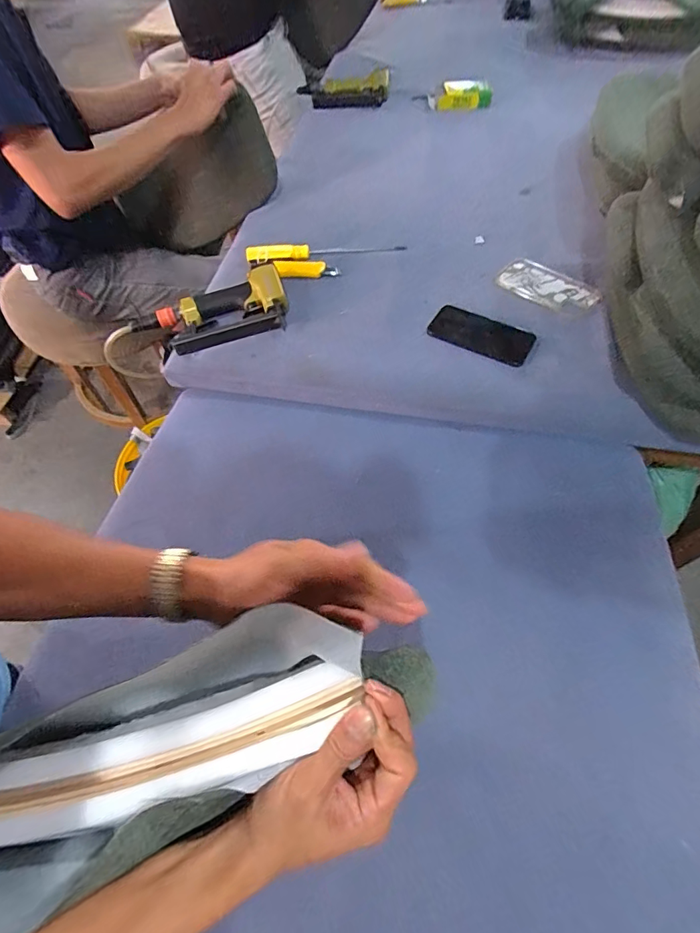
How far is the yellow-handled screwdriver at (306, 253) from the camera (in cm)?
82.0
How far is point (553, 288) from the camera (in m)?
0.771
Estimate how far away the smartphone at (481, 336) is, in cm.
71.5
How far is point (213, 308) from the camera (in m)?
0.733
